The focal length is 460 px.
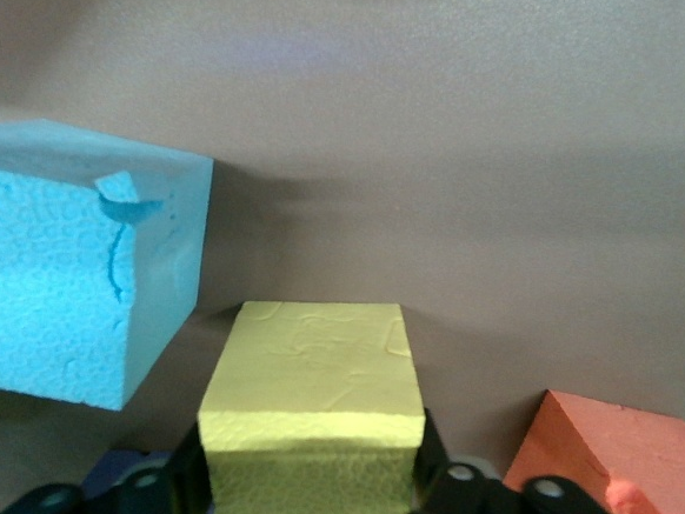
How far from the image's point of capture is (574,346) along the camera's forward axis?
0.587 feet

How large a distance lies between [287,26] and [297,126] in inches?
1.19

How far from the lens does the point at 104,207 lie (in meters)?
0.101

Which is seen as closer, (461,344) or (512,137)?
(512,137)

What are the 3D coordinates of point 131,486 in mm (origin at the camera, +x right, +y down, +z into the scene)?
(-51, 55, 109)

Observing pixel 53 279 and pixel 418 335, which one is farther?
pixel 418 335

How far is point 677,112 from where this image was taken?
0.486 ft

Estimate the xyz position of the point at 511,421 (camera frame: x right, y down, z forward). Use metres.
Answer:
(0.072, 0.070, 0.191)

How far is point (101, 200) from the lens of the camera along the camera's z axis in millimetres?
101

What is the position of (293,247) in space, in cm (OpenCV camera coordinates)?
(-1.8, -0.3, 16.7)

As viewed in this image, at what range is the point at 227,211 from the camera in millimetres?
163

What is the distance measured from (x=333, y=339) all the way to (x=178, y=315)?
0.053 meters

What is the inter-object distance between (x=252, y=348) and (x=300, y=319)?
0.078ft

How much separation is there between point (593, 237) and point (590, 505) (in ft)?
0.320

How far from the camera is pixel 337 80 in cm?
14.7

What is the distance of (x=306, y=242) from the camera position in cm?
16.6

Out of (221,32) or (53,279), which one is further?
(221,32)

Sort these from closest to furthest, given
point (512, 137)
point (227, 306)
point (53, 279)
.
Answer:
point (53, 279)
point (512, 137)
point (227, 306)

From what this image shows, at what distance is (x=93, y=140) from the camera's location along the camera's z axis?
141mm

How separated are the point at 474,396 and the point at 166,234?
13.6cm

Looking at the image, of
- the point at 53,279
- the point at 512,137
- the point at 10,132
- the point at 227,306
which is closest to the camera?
the point at 53,279

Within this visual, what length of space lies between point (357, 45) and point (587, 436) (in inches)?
6.16

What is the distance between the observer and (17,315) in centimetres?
10.9
